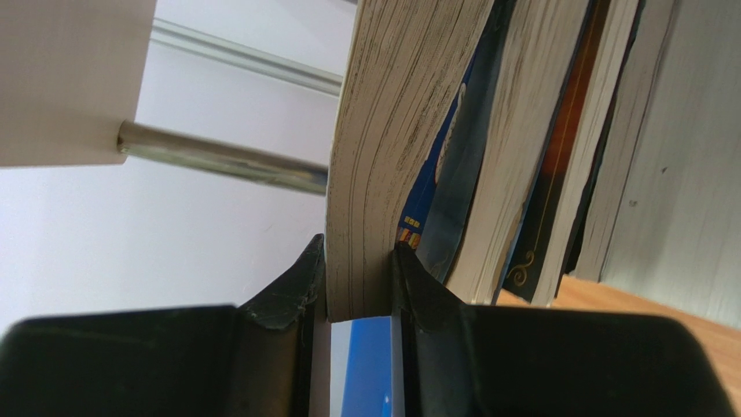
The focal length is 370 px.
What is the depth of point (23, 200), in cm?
56.2
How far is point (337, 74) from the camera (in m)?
0.636
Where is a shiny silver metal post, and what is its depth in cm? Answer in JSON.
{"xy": [165, 146], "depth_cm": 26.3}
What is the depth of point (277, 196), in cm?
66.7
